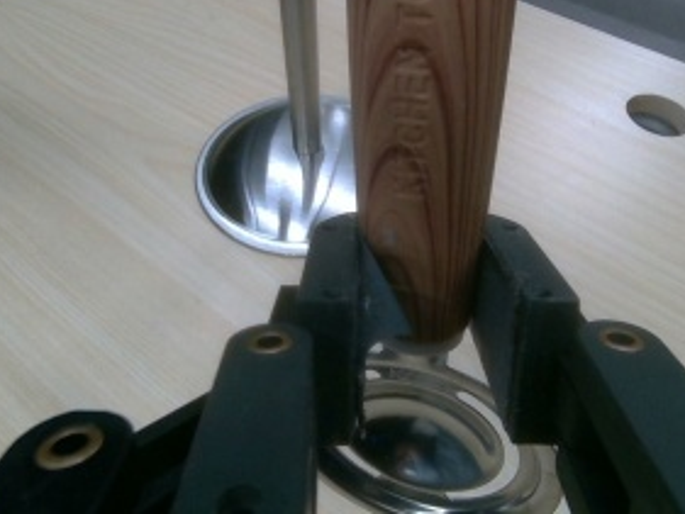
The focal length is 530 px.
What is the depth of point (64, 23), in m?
0.449
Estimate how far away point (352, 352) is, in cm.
7.7
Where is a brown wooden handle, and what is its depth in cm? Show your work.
Position in the image: (430, 113)
Edge pixels: (354, 136), (498, 136)
Size in the image = 498 − 354 = 144 px
Actual size ≈ 2.3 cm
Distance = focal length × actual size ÷ size in the image = 530 × 2.3 ÷ 144 = 8.5 cm
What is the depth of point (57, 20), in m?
0.450
